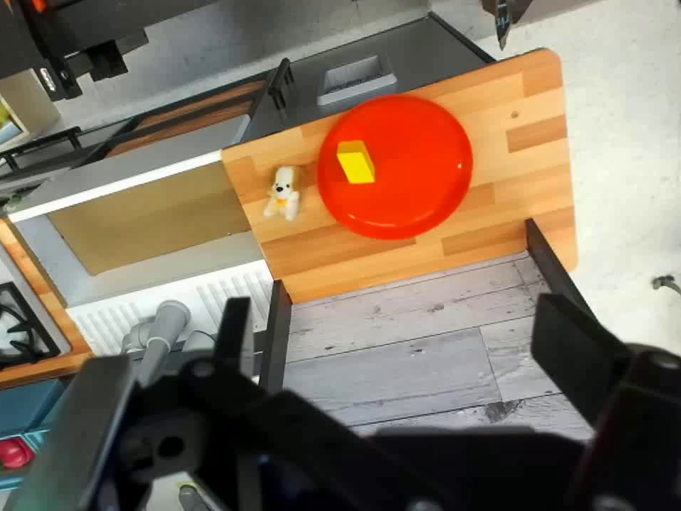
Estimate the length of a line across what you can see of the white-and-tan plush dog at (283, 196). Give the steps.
Physical size ≈ 5.9 cm
Opposite edges: (280, 213), (290, 166)
Size in pixels = √((290 − 280)² + (213 − 166)²) = 48 px
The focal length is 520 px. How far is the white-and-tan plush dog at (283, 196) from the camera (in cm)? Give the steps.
Depth = focal length × physical size / size in pixels = 520 × 5.9 / 48 = 63.9 cm
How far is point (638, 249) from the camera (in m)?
1.346
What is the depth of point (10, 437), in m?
0.829
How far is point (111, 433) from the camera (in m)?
0.090
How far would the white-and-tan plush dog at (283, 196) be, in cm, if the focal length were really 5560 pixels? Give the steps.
Depth = focal length × physical size / size in pixels = 5560 × 5.9 / 48 = 683.4 cm
